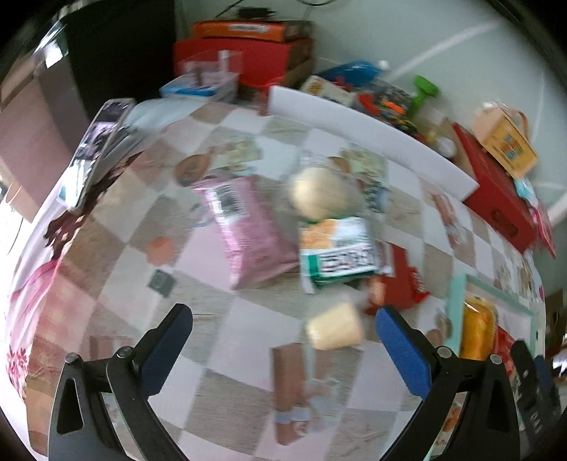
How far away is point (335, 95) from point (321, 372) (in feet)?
1.526

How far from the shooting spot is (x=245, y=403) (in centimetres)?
13.9

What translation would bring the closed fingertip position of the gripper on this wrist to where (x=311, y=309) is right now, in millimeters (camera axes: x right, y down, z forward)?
(25, 22, 52)

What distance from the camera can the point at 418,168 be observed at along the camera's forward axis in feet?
1.014

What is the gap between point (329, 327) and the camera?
152mm

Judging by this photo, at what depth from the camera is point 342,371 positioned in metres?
0.161

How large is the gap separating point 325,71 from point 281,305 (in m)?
0.572

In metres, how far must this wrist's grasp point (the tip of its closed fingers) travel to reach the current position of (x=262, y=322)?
0.054

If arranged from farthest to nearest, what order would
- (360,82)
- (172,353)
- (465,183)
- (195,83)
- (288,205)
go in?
(360,82)
(195,83)
(465,183)
(288,205)
(172,353)

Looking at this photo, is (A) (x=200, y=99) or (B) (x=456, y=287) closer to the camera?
(B) (x=456, y=287)

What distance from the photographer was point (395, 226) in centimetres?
23.7

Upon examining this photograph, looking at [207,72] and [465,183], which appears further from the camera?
[207,72]

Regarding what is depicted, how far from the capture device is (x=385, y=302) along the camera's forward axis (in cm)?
17.0

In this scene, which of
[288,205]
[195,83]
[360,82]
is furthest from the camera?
[360,82]

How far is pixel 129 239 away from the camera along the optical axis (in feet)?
0.594

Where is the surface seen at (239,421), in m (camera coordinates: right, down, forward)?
(-0.035, 0.144, 0.131)

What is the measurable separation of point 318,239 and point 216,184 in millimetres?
101

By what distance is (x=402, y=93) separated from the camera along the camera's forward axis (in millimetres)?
391

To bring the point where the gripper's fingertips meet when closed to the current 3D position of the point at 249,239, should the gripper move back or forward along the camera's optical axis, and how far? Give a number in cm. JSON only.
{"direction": "forward", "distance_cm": 3.6}

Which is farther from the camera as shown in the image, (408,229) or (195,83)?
(195,83)

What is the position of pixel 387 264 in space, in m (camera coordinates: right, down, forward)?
(0.095, 0.018, 0.181)

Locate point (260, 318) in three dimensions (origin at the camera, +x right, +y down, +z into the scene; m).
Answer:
(-0.018, 0.062, 0.173)

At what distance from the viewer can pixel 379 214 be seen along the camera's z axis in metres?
0.240

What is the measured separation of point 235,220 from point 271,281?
0.062 metres

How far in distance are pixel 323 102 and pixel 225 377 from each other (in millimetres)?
373

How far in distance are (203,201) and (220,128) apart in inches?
5.04

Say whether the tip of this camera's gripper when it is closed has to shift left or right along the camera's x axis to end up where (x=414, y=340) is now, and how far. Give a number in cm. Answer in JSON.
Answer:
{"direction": "right", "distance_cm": 5.4}
